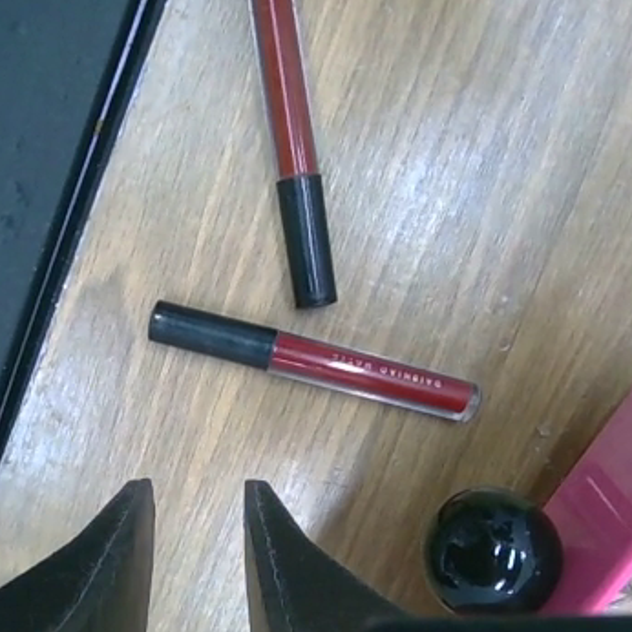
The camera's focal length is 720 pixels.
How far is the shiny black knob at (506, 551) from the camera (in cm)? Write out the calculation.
True size ≈ 2.9 cm
Edge pixels: (426, 551), (561, 551)
Apparent size = 561 - 426 = 135 px
Depth = focal length * true size / apparent size = 720 * 2.9 / 135 = 15.5 cm
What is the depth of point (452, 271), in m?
0.225
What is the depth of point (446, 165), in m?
0.219
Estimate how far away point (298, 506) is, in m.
0.239
